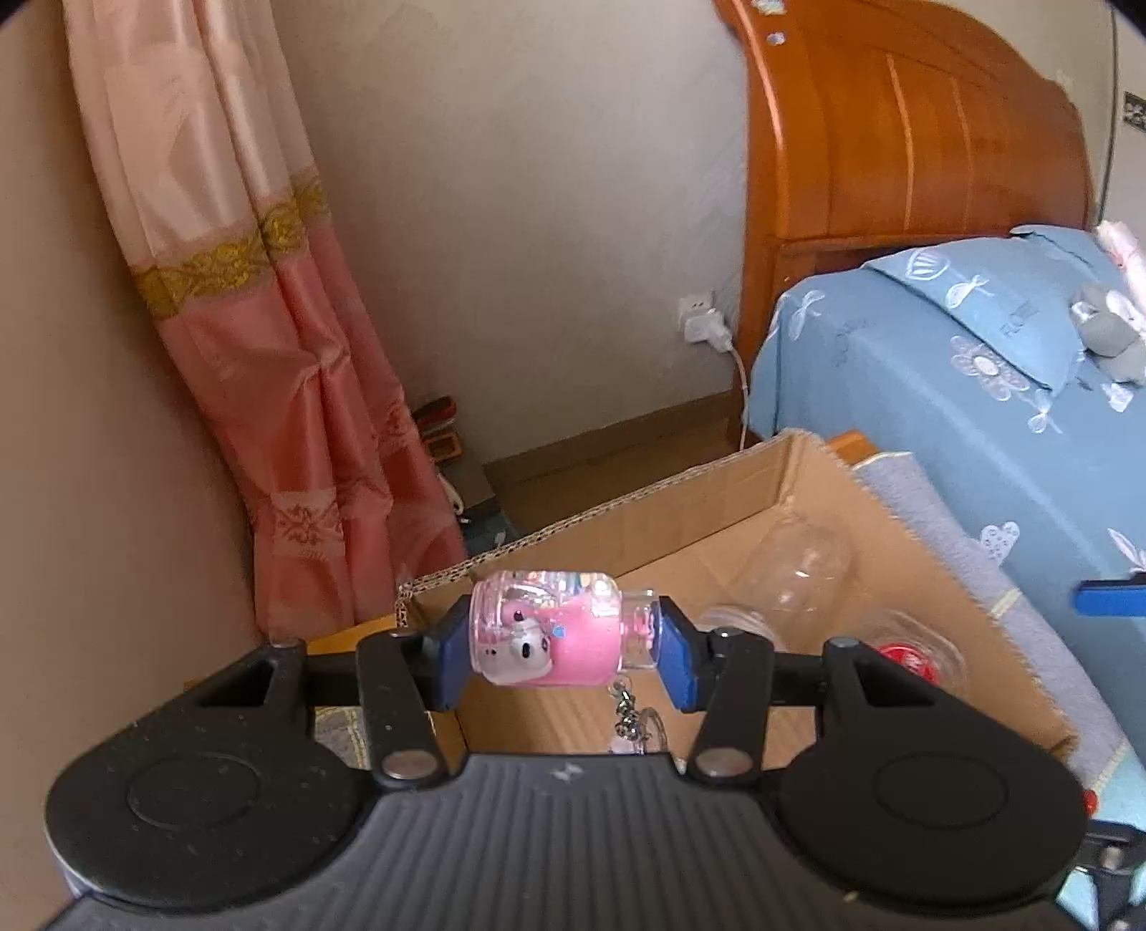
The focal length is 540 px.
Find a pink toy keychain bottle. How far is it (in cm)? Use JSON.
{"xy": [538, 628], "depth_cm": 12.7}
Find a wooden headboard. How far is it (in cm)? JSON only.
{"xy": [897, 124], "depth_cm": 70.9}
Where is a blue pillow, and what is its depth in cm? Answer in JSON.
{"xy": [968, 282], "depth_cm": 68.0}
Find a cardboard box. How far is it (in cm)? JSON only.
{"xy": [678, 538], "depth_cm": 31.4}
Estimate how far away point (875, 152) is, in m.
0.73
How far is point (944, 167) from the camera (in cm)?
78.3
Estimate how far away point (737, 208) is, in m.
0.92
